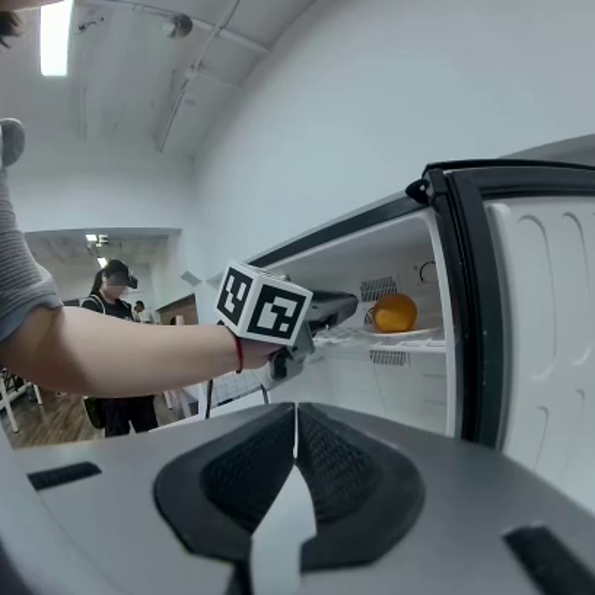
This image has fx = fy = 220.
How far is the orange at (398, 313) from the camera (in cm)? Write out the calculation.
Actual span ≈ 6.9 cm
Edge pixels: (372, 313), (416, 313)
Apparent span = 416 - 372 = 44 px
Depth = focal length · actual span / apparent span = 220 · 6.9 / 44 = 34.5 cm
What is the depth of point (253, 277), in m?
0.21
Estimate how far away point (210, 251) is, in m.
2.25
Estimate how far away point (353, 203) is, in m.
0.94
